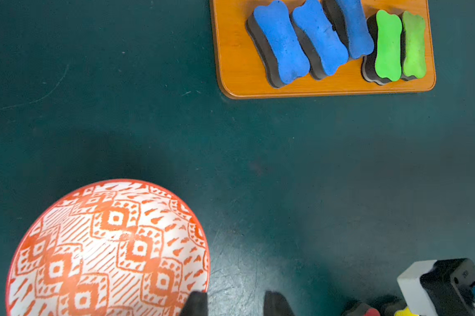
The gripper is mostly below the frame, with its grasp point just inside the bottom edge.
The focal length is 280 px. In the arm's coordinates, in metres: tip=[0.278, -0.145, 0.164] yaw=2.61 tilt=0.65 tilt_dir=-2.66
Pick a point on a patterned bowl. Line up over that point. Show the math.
Patterned bowl: at (102, 276)
Spot straight below the gripper: (176, 236)
Error right in the image ≈ -0.051 m
Error up in the image ≈ -0.028 m
Image right, in the arm's axes = (cos(yaw), sin(yaw)) = (cos(2.61), sin(2.61)) = (-0.862, 0.507)
Image up, in the arm's axes = (-sin(yaw), cos(yaw)) = (-0.507, -0.862)
Move = error right × image right + error up × image up = -0.051 × (-0.862, 0.507) + (-0.028) × (-0.507, -0.862) = (0.058, -0.002) m
Goal = tip + move = (0.278, -0.145) + (0.058, -0.002) = (0.336, -0.147) m
Length of the move = √(0.058² + (-0.002)²) = 0.058 m
Lined up before moving (within 0.02 m)? 0.058 ≥ 0.02, so no
